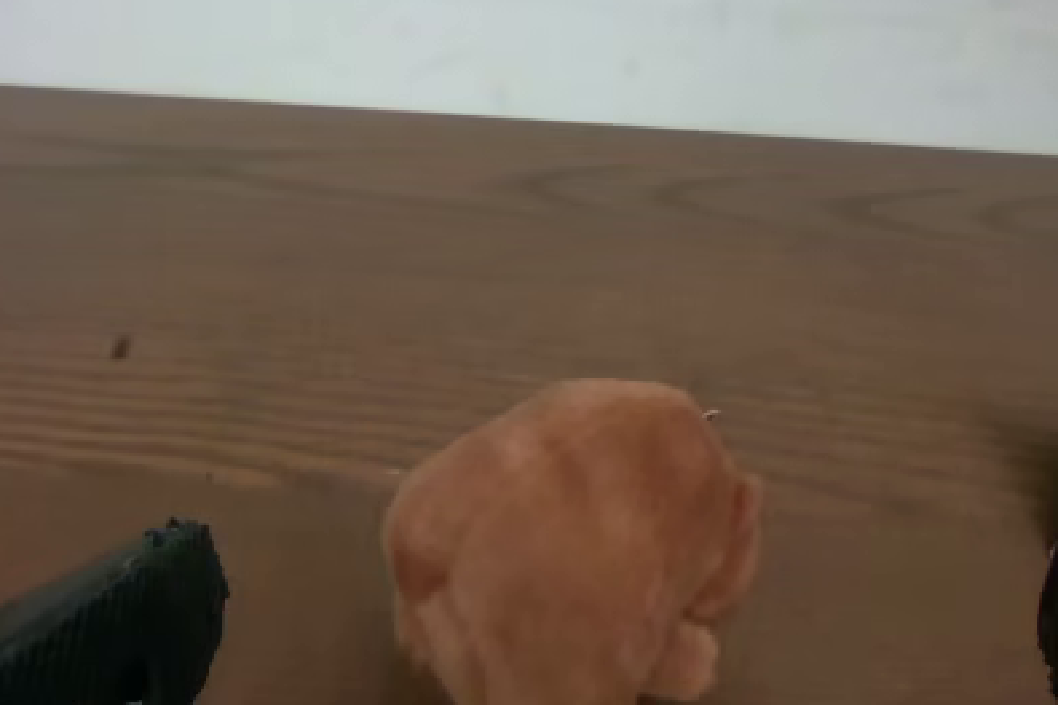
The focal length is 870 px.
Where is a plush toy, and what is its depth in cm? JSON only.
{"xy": [569, 532], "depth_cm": 21.4}
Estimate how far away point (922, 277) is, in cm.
46.7
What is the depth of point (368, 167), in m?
0.532
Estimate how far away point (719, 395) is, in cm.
37.4
